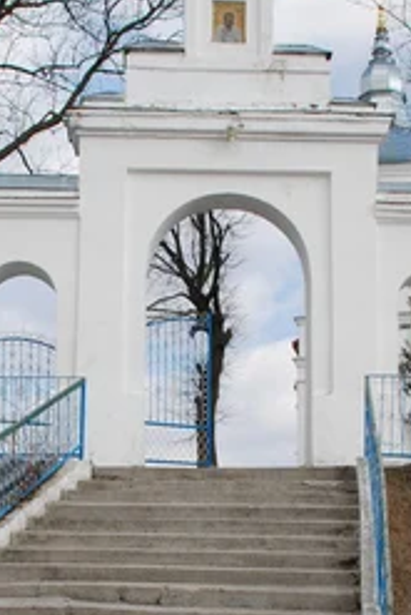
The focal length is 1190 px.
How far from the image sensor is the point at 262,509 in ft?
35.3

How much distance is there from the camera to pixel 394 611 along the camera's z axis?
8.82m

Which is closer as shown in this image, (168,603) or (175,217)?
(168,603)

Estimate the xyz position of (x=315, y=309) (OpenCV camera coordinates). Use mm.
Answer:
(1326, 40, 14526)

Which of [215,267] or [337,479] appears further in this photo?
[215,267]

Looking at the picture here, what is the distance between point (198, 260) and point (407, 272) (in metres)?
18.1

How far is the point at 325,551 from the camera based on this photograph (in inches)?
382

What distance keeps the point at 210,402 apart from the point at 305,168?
328 centimetres

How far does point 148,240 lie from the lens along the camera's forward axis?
48.5ft

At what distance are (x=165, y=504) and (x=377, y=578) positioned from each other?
2.95 meters

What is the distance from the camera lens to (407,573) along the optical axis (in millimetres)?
9494

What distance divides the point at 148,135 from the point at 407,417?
463cm

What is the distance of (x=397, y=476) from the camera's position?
39.8ft

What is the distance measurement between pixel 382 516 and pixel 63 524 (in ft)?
10.1

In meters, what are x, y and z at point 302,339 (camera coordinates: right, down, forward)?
(1.29, 0.44, 15.84)

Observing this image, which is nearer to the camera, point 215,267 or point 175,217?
point 175,217

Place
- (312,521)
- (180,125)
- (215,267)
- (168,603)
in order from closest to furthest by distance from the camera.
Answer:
(168,603)
(312,521)
(180,125)
(215,267)

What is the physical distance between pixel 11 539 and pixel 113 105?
6.51m

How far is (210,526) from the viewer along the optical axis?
411 inches

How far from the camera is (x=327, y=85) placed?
15.2 meters

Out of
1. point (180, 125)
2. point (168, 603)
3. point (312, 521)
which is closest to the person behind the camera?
point (168, 603)

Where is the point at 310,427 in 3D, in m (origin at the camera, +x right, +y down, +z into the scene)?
(1.25, 1.42, 14.11)

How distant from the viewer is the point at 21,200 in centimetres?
1475
